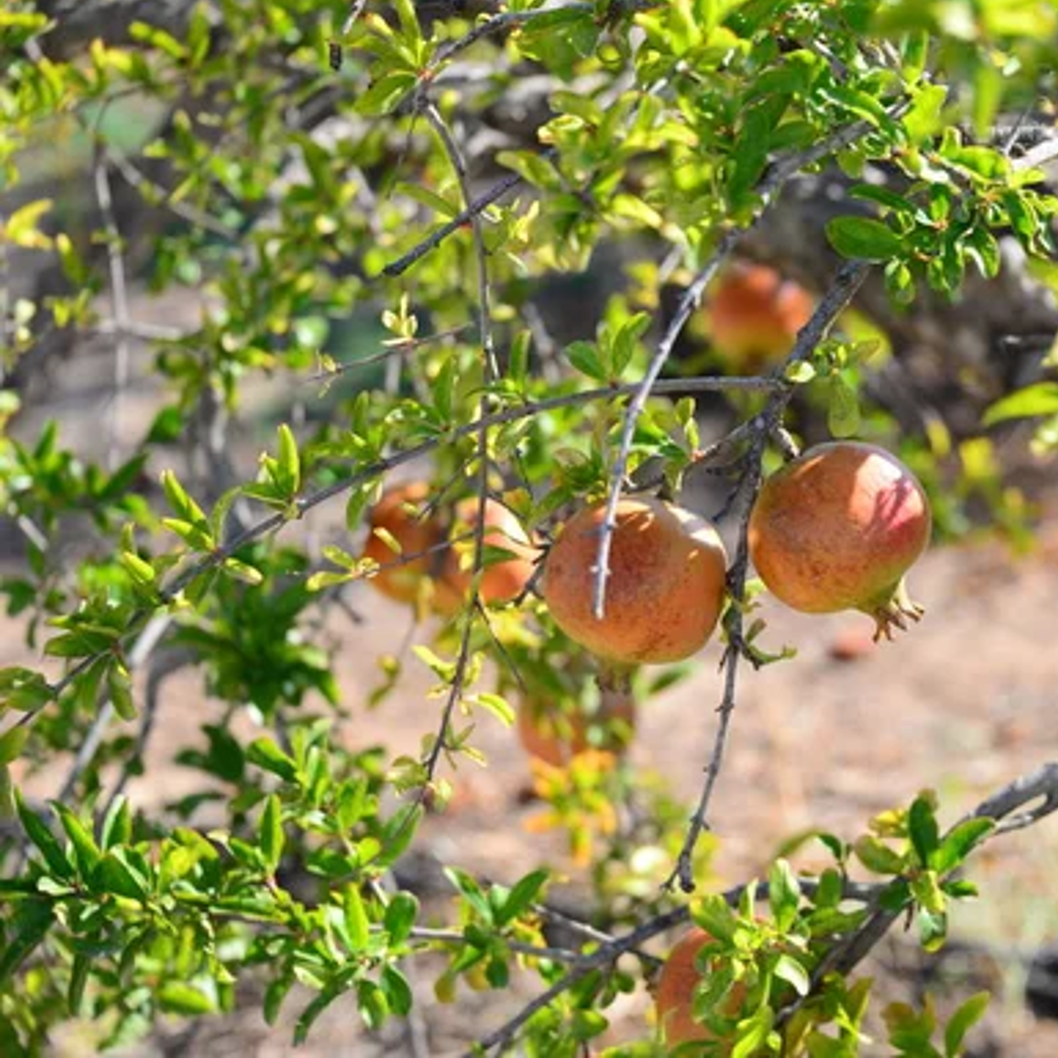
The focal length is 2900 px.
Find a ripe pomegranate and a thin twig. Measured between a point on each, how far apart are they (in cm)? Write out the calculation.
Ripe pomegranate: pixel (842, 534), depth ≈ 120.5 cm
Thin twig: pixel (482, 443), depth ≈ 120.8 cm
Offset in the image plane ≈ 15.4 cm
Depth offset = 120.8 − 120.5 = 0.3 cm
Distance = √(offset in the image plane² + depth offset²) = √(15.4² + 0.3²) = 15.4 cm
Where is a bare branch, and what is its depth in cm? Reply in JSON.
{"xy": [740, 559], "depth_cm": 123.2}
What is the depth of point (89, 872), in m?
1.328
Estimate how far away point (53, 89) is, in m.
1.607
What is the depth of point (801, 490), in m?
1.213
